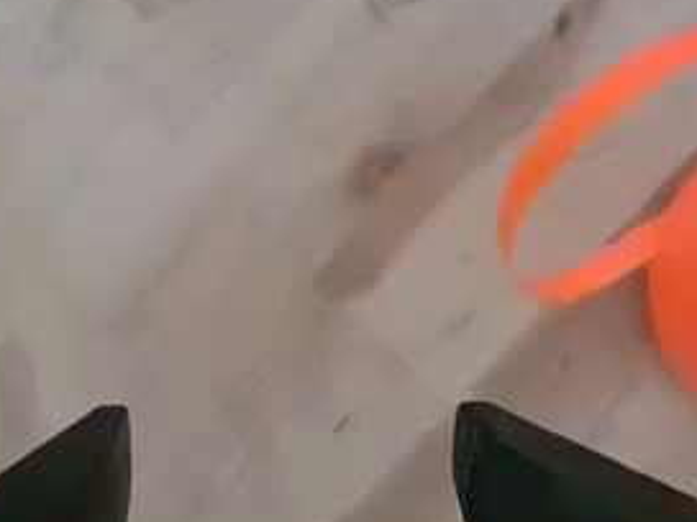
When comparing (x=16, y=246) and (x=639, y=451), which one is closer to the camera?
(x=16, y=246)

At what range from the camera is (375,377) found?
20.5 centimetres

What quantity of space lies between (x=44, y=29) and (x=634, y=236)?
14.9 cm

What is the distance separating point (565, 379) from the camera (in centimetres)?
21.2

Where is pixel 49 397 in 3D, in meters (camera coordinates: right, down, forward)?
(-0.073, 0.033, 0.194)

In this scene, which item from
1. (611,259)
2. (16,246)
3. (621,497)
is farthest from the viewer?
(611,259)

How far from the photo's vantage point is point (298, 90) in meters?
0.197

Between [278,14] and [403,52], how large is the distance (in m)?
0.031

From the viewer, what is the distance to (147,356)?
196mm

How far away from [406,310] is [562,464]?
4.64 inches

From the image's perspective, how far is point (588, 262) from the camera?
211 millimetres

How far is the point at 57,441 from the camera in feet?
0.293

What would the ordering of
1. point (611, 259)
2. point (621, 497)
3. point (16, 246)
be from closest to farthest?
1. point (621, 497)
2. point (16, 246)
3. point (611, 259)

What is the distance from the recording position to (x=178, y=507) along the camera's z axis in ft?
0.657

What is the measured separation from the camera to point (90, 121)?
7.50 inches

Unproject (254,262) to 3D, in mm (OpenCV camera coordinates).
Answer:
(-23, 0, 199)

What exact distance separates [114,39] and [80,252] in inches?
1.99

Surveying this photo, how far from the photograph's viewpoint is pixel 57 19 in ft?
0.615

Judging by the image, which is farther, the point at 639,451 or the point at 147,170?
the point at 639,451

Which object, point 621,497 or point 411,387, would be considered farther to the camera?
point 411,387

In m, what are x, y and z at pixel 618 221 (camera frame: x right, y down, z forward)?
(0.063, -0.009, 0.211)

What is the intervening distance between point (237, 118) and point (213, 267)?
36 millimetres
